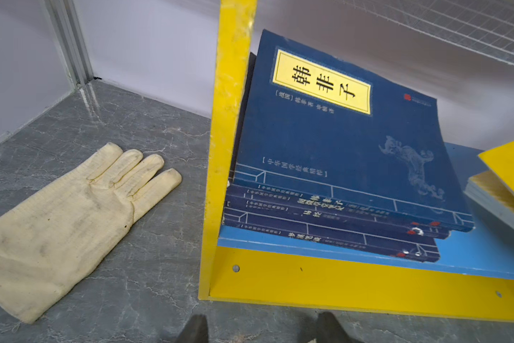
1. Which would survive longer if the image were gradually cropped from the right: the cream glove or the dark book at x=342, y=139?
the cream glove
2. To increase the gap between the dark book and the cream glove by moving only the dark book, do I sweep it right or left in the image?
right
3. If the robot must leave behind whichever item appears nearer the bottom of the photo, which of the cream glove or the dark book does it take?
the dark book
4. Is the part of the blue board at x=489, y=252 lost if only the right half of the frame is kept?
no
